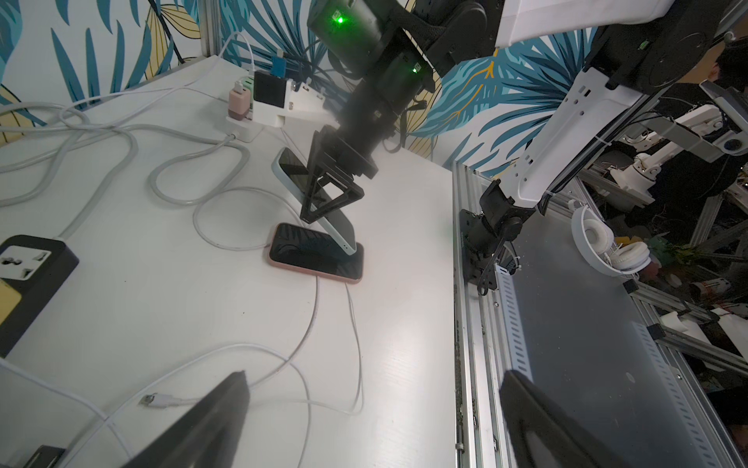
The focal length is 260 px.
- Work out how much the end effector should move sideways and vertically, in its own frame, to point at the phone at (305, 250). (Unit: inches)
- left: 4.2 inches, down: 4.8 inches
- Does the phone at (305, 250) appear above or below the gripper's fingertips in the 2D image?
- above
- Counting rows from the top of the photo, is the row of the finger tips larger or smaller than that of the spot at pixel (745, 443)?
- smaller
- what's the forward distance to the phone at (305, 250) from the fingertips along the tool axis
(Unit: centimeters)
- 29.5 centimeters
